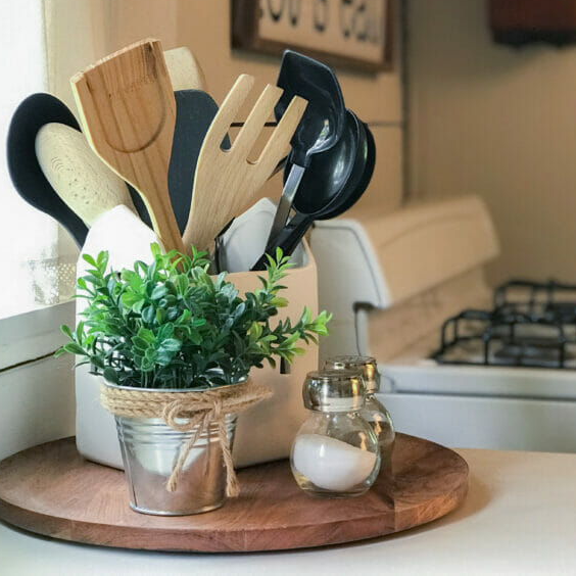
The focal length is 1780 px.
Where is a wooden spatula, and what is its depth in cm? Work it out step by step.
Location: (133, 124)
Edges: (114, 54), (165, 248)
Size in pixels = sqrt((165 - 114)^2 + (248 - 54)^2) = 201 px
True size: about 13.2 cm
Depth = focal length * true size / size in pixels = 1780 * 13.2 / 201 = 116.9 cm
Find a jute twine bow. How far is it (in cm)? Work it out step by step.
Location: (189, 416)
Edges: (101, 399), (265, 399)
Size in pixels = 265 - 101 = 164 px
True size: about 10.3 cm
Depth = focal length * true size / size in pixels = 1780 * 10.3 / 164 = 111.8 cm
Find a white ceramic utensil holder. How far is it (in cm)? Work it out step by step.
Location: (286, 388)
Edges: (118, 468), (315, 261)
Size in pixels = sqrt((315 - 118)^2 + (468 - 261)^2) = 286 px
True size: about 20.3 cm
Depth = focal length * true size / size in pixels = 1780 * 20.3 / 286 = 126.3 cm
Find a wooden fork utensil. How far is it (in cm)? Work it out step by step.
Location: (233, 164)
Edges: (188, 248), (276, 87)
Size in pixels = sqrt((276 - 188)^2 + (248 - 87)^2) = 183 px
True size: about 12.7 cm
Depth = focal length * true size / size in pixels = 1780 * 12.7 / 183 = 123.5 cm
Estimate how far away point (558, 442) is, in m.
1.668
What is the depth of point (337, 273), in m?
1.807
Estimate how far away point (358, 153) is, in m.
1.284
